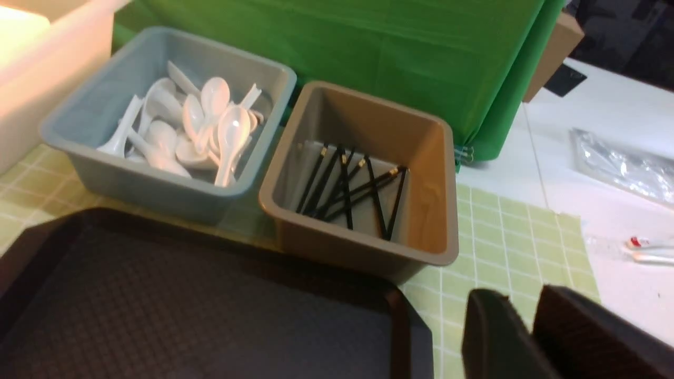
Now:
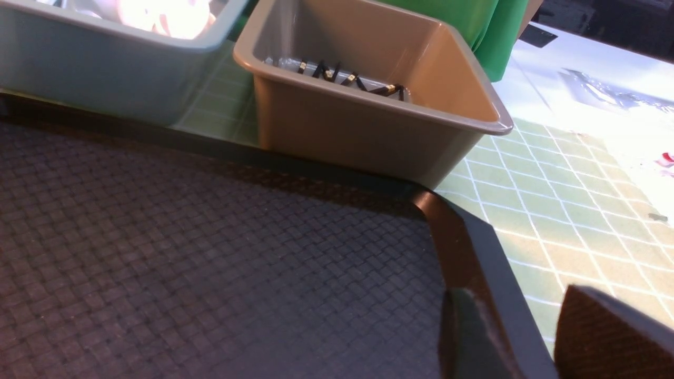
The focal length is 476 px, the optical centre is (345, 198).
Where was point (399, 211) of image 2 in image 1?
[372, 305]
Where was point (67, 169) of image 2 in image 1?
[146, 271]
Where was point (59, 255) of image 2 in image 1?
[140, 345]
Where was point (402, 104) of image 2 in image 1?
[374, 238]
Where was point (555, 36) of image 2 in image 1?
[584, 77]
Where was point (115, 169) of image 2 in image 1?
[176, 270]
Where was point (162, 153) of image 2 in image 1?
[208, 253]
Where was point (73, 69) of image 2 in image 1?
[151, 191]
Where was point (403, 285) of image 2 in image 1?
[358, 373]
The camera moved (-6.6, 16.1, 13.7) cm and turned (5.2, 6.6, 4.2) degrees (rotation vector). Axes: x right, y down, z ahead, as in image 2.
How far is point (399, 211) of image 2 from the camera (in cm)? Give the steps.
Same point in image 1: (372, 305)
Lens distortion: small
Without the rotation = (372, 305) rotated by (-5.2, -6.6, -4.2) degrees = (327, 351)
Parallax in y = 351 - 211 = 140 px
Pixels from centre = 351 - 198 = 153 px
Depth = (focal length * move down - pixels from centre * move ahead) / parallax = (476 * 16.1 - 153 * 13.7) / 140 = (7663.6 - 2096.1) / 140 = 5567.5 / 140 = 39.8 cm
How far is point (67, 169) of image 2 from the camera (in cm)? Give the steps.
Same point in image 1: (146, 271)
Lens distortion: small
Without the rotation = (146, 271) rotated by (-5.2, -6.6, -4.2) degrees = (81, 339)
Parallax in y = 339 - 169 = 170 px
Pixels from centre = 339 - 198 = 141 px
Depth = (focal length * move down - pixels from centre * move ahead) / parallax = (476 * 16.1 - 141 * 13.7) / 170 = (7663.6 - 1931.7) / 170 = 5731.9 / 170 = 33.7 cm
